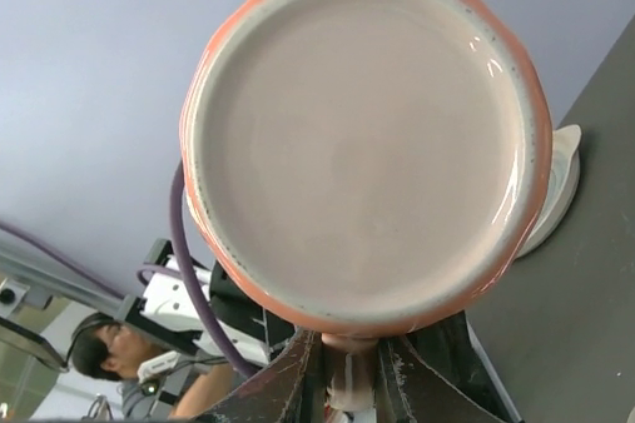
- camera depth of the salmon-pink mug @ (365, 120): 9.8 cm
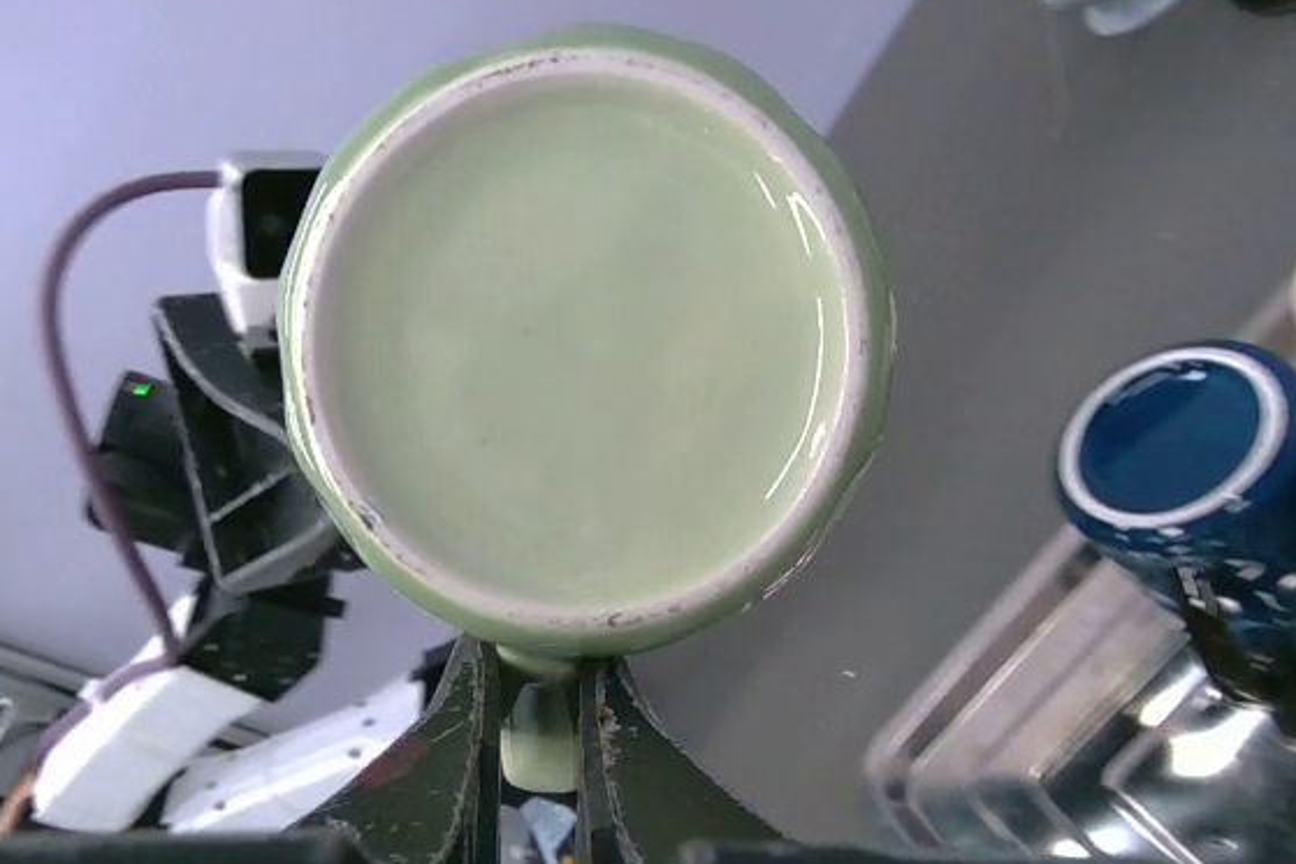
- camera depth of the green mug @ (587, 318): 10.8 cm
